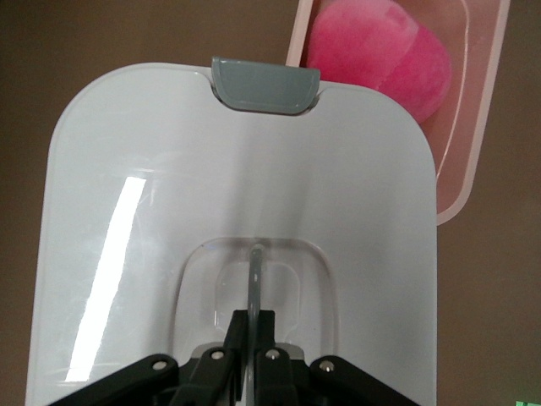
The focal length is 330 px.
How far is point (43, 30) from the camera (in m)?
0.409
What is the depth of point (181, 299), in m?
0.181
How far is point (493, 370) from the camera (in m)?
0.524
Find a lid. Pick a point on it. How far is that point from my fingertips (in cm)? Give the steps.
Where the fingertips would meet: at (252, 330), depth: about 16.4 cm
Lid: at (170, 212), depth: about 17.9 cm
Ahead = object depth - fingertip depth = 17.9 - 16.4 = 1.5 cm
Right of the fingertips: about -4.6 cm
Down from the fingertips: about -5.9 cm
Straight-line distance = sqrt(ahead^2 + right^2 + down^2) = sqrt(1.5^2 + (-4.6)^2 + (-5.9)^2) = 7.6 cm
